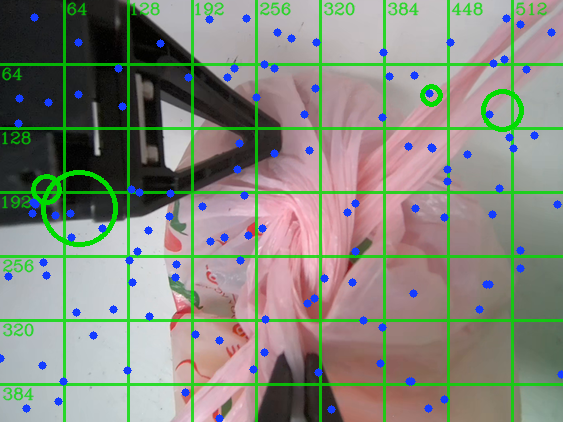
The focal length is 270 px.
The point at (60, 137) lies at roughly 7.8 centimetres from the camera.
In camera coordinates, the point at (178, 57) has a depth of 10.2 centimetres.
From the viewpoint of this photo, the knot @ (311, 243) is 10.8 centimetres away.
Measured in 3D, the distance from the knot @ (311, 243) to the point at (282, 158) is 4.2 centimetres.
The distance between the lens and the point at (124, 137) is 8.9 centimetres.
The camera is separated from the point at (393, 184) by 11.5 centimetres.
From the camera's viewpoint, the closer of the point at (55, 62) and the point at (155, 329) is the point at (55, 62).
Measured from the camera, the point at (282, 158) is 12.9 centimetres away.
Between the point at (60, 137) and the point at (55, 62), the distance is 1.8 centimetres.
